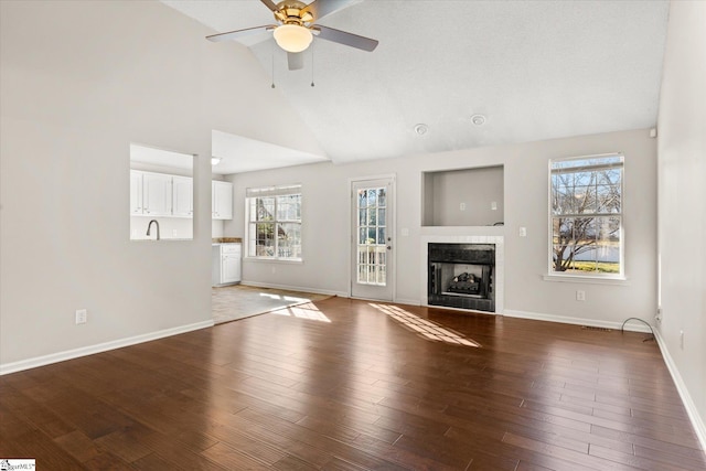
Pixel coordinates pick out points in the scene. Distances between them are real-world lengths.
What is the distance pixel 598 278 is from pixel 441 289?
2.10 metres

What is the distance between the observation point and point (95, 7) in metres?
3.72

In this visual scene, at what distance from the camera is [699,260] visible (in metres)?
2.21

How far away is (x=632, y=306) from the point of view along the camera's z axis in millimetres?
4613

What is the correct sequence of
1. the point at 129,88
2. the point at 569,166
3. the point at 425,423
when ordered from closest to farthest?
the point at 425,423, the point at 129,88, the point at 569,166

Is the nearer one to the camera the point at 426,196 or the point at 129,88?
the point at 129,88

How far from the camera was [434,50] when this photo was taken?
14.1 ft

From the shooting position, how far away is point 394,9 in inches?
157

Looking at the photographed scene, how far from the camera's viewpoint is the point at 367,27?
168 inches

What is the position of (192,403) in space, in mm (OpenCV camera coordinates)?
(-1074, 1122, 2652)

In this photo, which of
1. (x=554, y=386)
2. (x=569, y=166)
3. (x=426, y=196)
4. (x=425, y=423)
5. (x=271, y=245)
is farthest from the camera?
(x=271, y=245)

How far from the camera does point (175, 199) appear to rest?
7.46 m

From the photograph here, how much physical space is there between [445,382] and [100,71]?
4.21 m

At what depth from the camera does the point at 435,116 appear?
527cm

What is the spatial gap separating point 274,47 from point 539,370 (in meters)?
4.68

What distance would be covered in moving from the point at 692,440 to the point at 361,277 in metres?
4.99

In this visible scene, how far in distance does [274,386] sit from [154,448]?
3.16ft

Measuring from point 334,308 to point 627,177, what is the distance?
4134mm

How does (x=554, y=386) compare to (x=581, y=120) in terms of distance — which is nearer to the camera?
(x=554, y=386)

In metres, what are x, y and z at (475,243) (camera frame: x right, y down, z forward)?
(1.77, 0.11, 5.70)

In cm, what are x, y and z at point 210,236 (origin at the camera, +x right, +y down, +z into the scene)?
(-176, 1, 488)

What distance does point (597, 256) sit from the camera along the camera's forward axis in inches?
192

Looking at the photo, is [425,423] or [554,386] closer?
[425,423]
